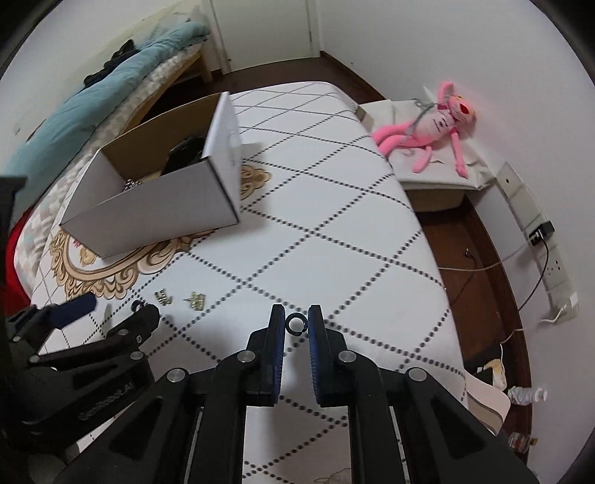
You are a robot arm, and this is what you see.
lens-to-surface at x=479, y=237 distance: 22.3 in
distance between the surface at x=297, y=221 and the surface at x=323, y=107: 7.5 in
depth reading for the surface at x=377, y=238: 6.4 in
